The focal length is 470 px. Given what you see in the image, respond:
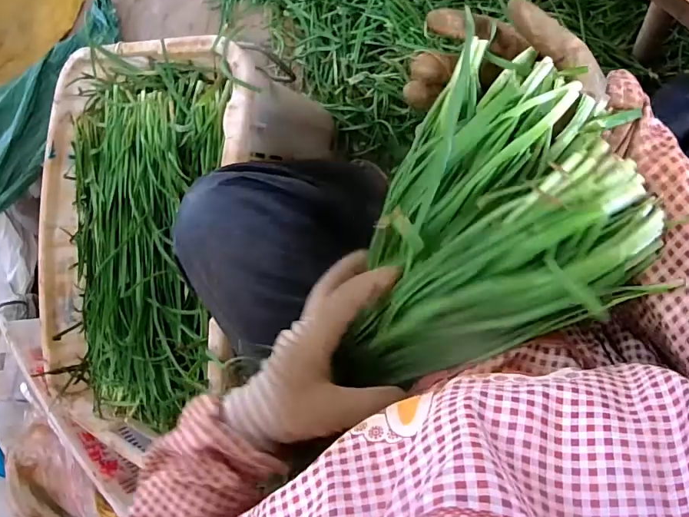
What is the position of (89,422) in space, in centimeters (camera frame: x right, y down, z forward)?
(-48.6, 31.4, 75.5)

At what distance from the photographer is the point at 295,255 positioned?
0.447 m

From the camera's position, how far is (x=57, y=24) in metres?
1.249

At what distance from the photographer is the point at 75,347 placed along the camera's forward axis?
850 millimetres

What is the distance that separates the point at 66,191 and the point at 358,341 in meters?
0.723

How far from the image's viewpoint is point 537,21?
0.247m

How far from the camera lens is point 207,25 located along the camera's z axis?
3.222ft

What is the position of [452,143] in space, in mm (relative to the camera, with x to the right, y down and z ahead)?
(67, -72, 285)

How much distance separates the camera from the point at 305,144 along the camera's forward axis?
2.589 feet

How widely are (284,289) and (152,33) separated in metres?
0.994

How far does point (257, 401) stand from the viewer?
0.308 metres

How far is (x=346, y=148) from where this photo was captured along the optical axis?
0.869 metres

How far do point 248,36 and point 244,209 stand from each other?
0.691 m

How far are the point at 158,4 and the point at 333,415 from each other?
119.6cm

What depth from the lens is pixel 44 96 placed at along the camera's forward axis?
42.66 inches

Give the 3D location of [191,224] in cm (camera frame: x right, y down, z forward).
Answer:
(-14.7, -2.9, 43.2)
